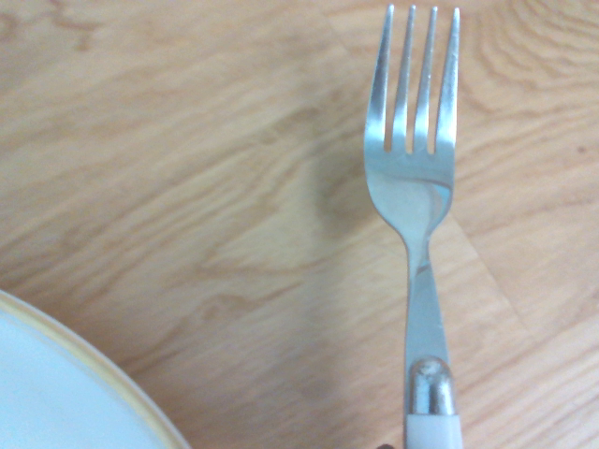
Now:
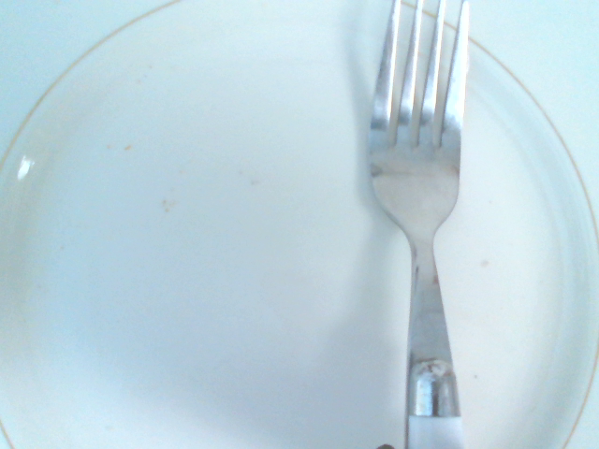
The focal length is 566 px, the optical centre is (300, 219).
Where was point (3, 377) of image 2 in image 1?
out of view
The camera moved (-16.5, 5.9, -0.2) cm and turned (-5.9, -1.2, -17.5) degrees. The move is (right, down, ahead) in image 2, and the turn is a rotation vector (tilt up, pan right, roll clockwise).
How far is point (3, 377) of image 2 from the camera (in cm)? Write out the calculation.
Same point in image 1: out of view, so can't triangulate
Depth by eye: about 15.5 cm
